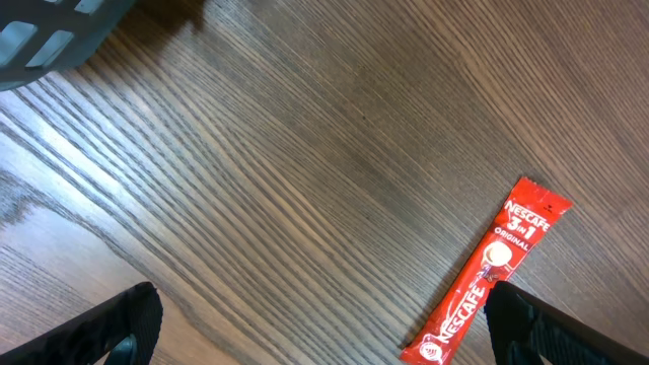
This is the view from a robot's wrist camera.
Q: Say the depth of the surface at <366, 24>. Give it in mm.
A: 191mm.
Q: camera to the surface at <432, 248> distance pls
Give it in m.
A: 0.228m.
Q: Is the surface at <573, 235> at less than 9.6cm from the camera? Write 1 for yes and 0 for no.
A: 0
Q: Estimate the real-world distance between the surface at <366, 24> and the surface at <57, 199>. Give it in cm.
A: 21.8cm.
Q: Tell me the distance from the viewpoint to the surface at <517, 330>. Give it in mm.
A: 81mm.
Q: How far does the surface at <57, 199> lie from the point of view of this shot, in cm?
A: 20.5cm.
